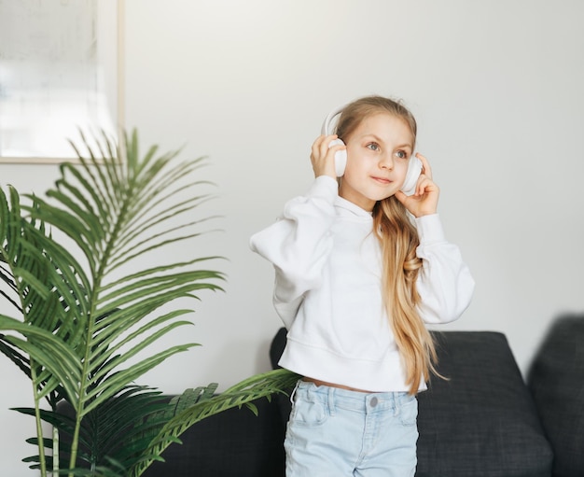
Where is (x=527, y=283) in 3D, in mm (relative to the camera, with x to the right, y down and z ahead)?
(771, 147, 2307)

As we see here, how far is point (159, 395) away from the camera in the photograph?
1.27 m

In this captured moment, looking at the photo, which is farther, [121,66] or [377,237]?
[121,66]

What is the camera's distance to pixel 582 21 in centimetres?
228

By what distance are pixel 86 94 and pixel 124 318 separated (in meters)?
1.17

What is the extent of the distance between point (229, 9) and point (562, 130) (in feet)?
3.72

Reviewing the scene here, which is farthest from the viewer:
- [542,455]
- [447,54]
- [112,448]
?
[447,54]

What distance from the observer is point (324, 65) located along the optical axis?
2.14 meters

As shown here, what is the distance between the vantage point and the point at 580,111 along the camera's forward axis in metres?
2.30

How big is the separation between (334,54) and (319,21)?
11cm

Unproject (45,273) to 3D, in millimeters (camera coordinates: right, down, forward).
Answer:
(-350, 49, 999)

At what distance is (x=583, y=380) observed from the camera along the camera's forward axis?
1.96 m

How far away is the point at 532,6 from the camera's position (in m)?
2.24

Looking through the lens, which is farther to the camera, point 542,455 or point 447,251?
point 542,455

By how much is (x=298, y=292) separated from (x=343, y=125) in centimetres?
37

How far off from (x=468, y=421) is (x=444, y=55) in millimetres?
1107

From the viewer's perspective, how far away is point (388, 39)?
7.11 feet

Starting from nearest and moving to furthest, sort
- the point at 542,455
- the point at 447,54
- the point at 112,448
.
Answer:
the point at 112,448 → the point at 542,455 → the point at 447,54

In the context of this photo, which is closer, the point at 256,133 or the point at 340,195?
the point at 340,195

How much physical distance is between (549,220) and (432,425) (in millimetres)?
846

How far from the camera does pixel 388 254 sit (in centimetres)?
140

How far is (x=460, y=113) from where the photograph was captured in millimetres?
2221

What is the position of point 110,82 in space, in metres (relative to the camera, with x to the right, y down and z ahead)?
(-0.52, -0.45, 2.03)
